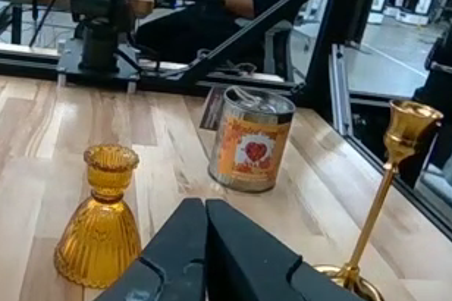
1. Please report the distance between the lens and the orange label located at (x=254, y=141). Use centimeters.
48.8 cm.
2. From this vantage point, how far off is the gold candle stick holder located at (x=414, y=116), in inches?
11.8 in.
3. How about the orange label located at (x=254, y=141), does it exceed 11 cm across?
No.
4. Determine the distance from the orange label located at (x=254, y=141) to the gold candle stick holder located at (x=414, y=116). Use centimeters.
19.9 cm.
